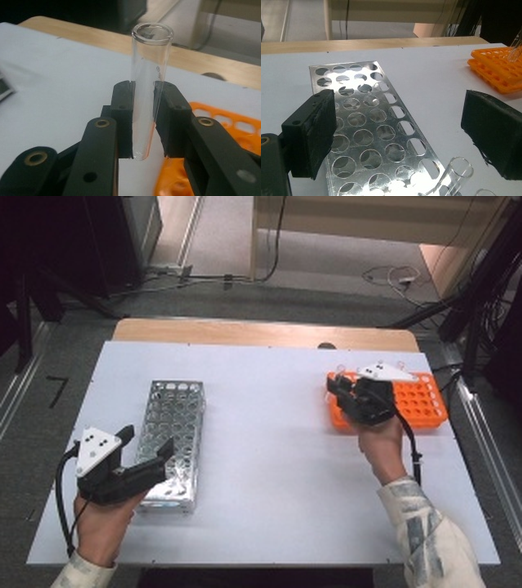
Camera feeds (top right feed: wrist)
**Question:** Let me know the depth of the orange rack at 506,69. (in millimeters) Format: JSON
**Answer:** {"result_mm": 398}

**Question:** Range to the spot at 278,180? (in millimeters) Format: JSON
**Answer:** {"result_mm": 45}

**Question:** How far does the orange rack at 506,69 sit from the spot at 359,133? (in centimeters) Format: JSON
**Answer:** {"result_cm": 37.3}

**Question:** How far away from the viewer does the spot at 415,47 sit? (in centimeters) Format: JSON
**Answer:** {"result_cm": 50.7}

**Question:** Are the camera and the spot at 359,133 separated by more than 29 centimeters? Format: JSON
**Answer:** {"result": false}

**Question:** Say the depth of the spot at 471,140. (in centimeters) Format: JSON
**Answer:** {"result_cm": 28.8}

